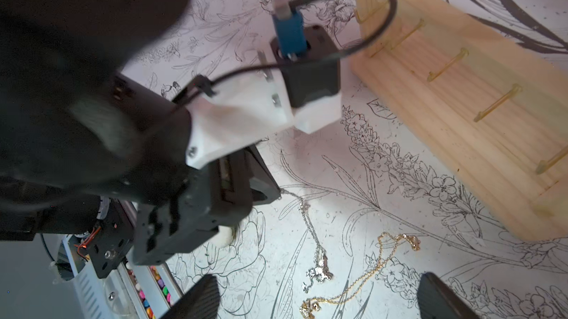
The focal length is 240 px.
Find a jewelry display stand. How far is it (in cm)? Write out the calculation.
Pixel: (544, 149)
Edge pixels: (440, 160), (520, 46)
Size in the image = √((520 − 440)² + (160 − 46)²) = 139 px
Real size ≈ 10.2 cm
Distance from the camera = focal length × real size ÷ size in the image = 240 × 10.2 ÷ 139 = 17.6 cm
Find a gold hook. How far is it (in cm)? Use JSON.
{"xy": [516, 88], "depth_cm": 14.5}
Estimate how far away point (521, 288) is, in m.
0.18
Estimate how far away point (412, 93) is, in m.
0.25
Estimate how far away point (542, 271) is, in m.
0.18
